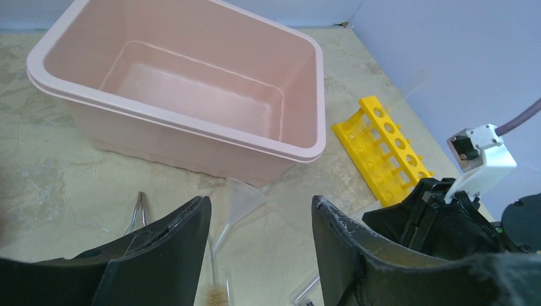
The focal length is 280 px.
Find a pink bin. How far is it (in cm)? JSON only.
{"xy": [186, 79], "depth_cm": 45.2}
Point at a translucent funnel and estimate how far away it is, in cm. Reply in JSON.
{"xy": [247, 199], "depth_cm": 40.0}
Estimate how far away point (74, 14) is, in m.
0.266
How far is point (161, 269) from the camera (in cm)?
8.3
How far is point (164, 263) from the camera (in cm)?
8.5
